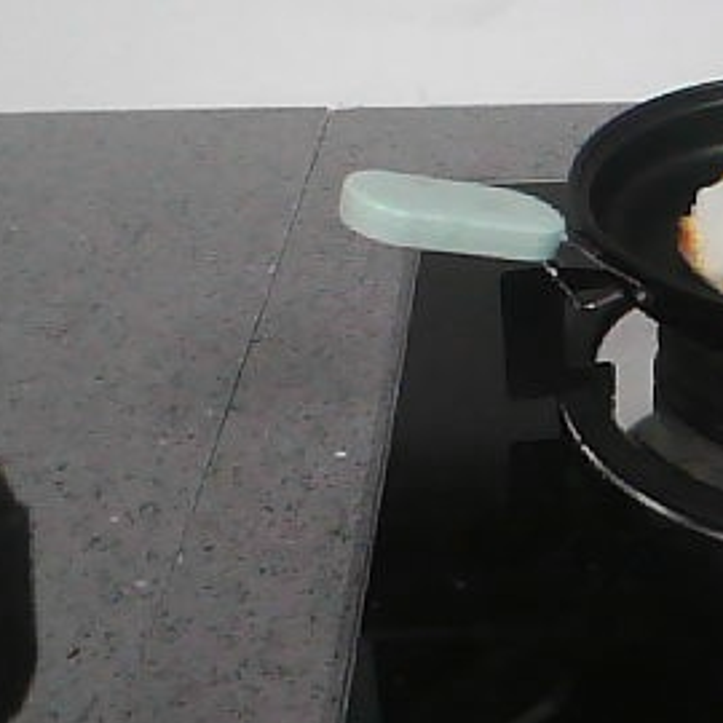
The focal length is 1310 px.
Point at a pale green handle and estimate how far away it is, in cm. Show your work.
Location: (405, 210)
Edge pixels: (340, 201), (562, 231)
Span in the image = sqrt((562 - 340)^2 + (231 - 201)^2) = 224 px
Physical span ≈ 6.1 cm
Depth = focal length * physical span / span in the image = 1310 * 6.1 / 224 = 35.7 cm
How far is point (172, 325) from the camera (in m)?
0.522
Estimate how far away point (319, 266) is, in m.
0.559
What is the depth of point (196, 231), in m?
0.589
